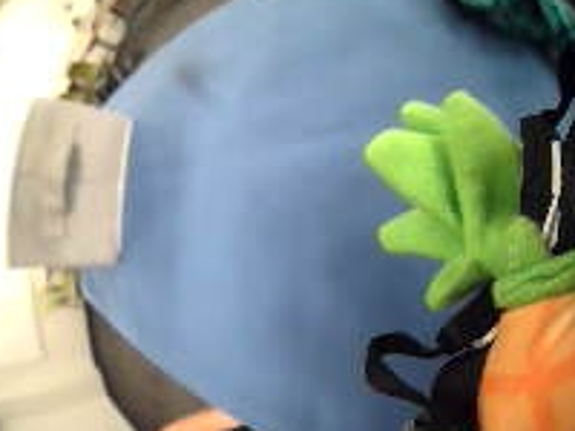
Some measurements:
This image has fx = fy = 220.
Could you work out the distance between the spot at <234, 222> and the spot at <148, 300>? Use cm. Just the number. 15.7
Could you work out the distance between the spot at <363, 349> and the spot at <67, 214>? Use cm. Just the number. 33.4
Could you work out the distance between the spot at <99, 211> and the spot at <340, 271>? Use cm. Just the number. 29.2
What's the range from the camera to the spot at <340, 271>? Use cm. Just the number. 14.6
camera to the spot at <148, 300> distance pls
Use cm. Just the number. 21.9
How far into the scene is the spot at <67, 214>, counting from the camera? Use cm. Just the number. 18.6
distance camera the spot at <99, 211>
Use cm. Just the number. 22.4
